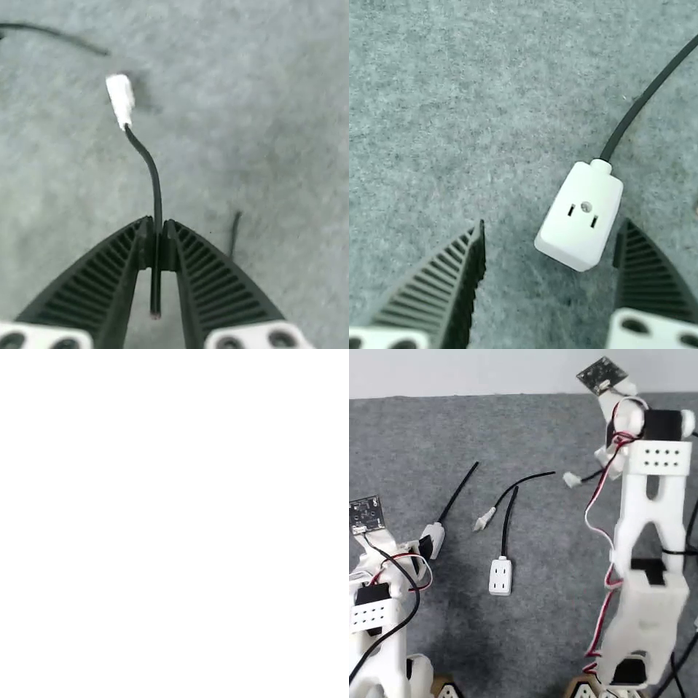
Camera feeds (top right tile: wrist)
[INFO] more distant of point x=614, y=38 / point x=436, y=185: point x=614, y=38
[INFO] camera depth of point x=670, y=165 (mm): 191
[INFO] nearer the camera, point x=520, y=136 or point x=605, y=289: point x=605, y=289
[INFO] sensor-to-tabletop at x=397, y=130 distance (mm): 185
[INFO] measured depth of point x=368, y=21 (mm): 209
